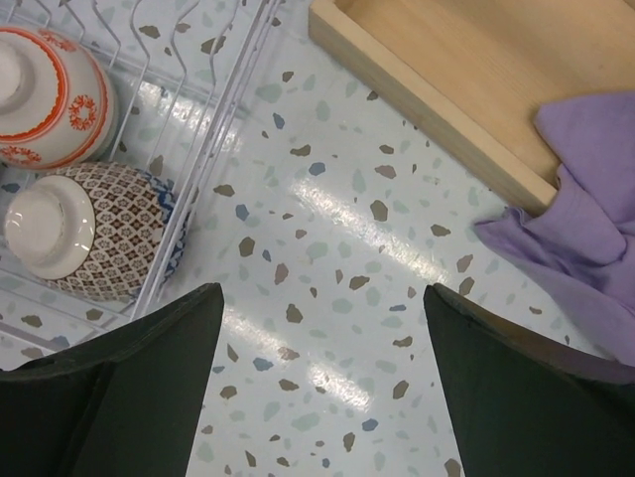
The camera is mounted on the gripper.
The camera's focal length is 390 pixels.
You're trying to reach the orange-patterned bowl at (x=58, y=101). Move left or right?
1. left
2. right
1
Would a 120 mm advance of the TCP along its approach vector fall short of the orange-patterned bowl at (x=58, y=101)?
1. No
2. Yes
2
